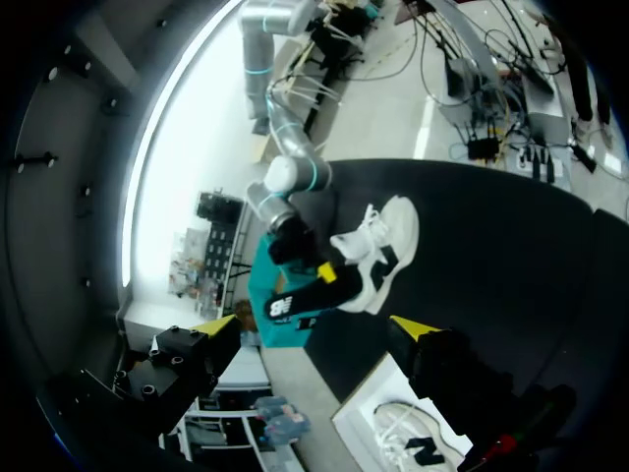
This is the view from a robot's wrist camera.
**What's the depth to the surface at x=246, y=369? Roughly is fine. Tell me briefly.**
It's 2.7 meters away.

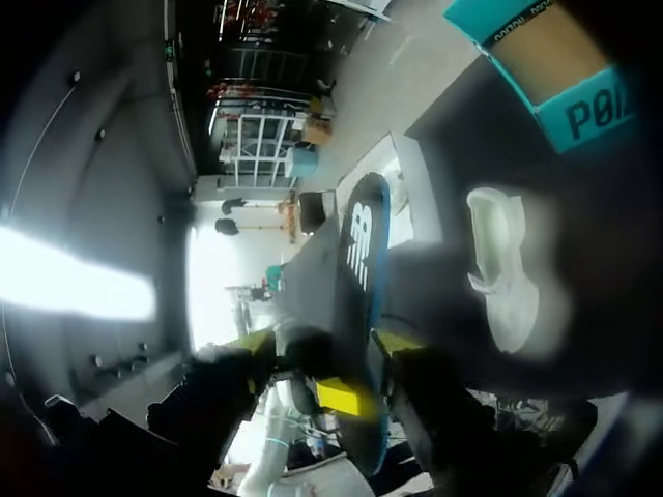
**What's the depth to the surface at x=192, y=162? Roughly is fine. Tell me briefly.**
It's 3.9 meters away.

